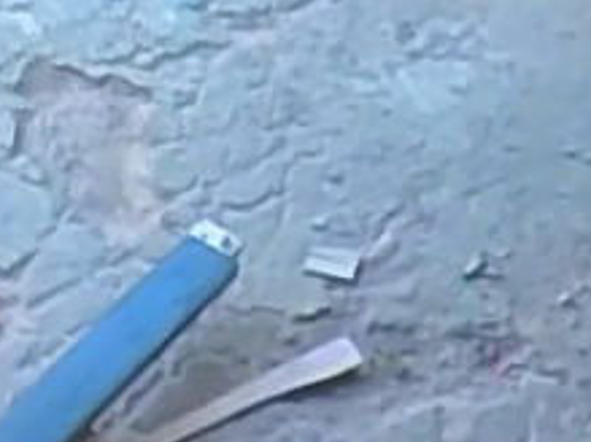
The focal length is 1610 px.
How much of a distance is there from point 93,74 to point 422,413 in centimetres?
54.9

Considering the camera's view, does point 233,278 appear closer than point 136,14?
Yes

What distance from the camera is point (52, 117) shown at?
1772mm

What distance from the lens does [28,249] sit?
5.406 ft

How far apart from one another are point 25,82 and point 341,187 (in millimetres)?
373

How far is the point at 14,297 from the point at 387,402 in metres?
0.39

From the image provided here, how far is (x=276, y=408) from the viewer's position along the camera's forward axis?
157.9 cm

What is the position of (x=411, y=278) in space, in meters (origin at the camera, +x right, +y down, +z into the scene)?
(0.122, 0.062, 1.729)

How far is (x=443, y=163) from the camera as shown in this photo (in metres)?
1.84

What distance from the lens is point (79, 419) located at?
4.827 feet

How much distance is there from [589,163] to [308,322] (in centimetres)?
41.4

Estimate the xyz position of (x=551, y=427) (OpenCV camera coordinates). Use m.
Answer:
(0.251, 0.204, 1.619)

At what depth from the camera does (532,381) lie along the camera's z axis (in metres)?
1.66

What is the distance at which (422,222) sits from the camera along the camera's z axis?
1781 mm

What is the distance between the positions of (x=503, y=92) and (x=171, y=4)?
41.0 cm

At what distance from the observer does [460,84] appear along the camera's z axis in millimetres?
1943

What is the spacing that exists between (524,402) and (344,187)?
304 millimetres

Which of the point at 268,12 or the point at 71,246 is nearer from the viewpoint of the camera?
the point at 71,246

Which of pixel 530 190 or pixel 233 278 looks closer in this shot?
pixel 233 278

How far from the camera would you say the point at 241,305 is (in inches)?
64.64

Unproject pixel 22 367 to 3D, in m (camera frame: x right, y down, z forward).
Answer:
(-0.269, 0.145, 1.575)
